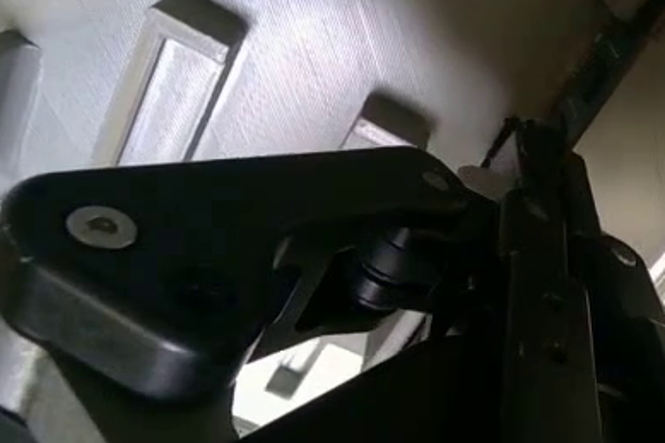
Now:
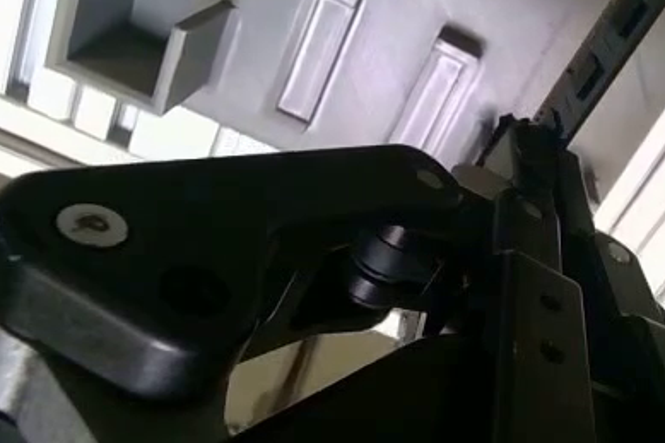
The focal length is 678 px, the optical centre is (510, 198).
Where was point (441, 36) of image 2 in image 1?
[368, 108]
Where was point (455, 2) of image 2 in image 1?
[390, 55]
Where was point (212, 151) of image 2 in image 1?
hidden
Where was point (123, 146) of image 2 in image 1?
out of view
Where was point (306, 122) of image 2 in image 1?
hidden
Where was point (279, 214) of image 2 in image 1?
on the gripper
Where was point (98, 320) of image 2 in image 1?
on the gripper
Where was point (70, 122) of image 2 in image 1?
out of view
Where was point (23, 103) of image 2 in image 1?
out of view
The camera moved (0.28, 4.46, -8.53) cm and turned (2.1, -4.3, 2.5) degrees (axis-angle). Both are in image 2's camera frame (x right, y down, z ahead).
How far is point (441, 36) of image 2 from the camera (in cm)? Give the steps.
Same point in image 1: (368, 108)
Lens distortion: small
Without the rotation = (368, 108) rotated by (-2.1, 4.3, -2.5) degrees = (418, 139)
Parallax in y = 139 - 36 = 103 px
Pixels from centre = 139 - 198 = -59 px
Depth = (focal length * move down - pixels from centre * move ahead) / parallax = (678 * 4.46 - (-59) * (-8.53)) / 103 = (3023.88 - 503.27) / 103 = 2520.61 / 103 = 24.5 cm
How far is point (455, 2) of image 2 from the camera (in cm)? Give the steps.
Same point in image 1: (390, 55)
Lens distortion: small
Without the rotation = (390, 55) rotated by (-2.1, 4.3, -2.5) degrees = (437, 86)
Parallax in y = 86 - 2 = 84 px
Pixels from centre = 86 - 198 = -112 px
Depth = (focal length * move down - pixels from centre * move ahead) / parallax = (678 * 4.46 - (-112) * (-8.53)) / 84 = (3023.88 - 955.36) / 84 = 2068.52 / 84 = 24.6 cm
